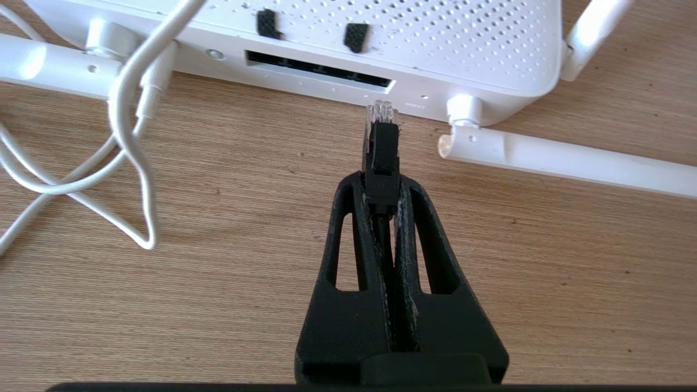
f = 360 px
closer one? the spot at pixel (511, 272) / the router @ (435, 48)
The router @ (435, 48)
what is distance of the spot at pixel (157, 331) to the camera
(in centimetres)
13.6 centimeters
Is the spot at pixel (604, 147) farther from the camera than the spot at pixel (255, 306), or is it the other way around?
The spot at pixel (604, 147)
